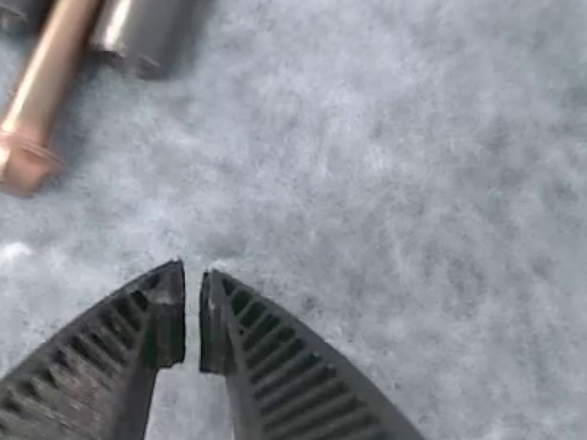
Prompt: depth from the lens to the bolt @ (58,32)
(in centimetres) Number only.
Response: 13.1

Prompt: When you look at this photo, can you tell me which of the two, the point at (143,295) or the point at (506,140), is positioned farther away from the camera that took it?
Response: point at (506,140)

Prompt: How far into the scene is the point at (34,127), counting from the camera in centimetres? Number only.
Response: 12.9

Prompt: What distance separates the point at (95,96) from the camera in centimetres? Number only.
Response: 14.1

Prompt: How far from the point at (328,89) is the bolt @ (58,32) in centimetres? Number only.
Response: 6.0

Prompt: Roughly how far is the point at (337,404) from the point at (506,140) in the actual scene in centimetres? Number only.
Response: 8.6

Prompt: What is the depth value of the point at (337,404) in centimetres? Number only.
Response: 9.5

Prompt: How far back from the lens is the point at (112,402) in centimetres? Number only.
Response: 9.2

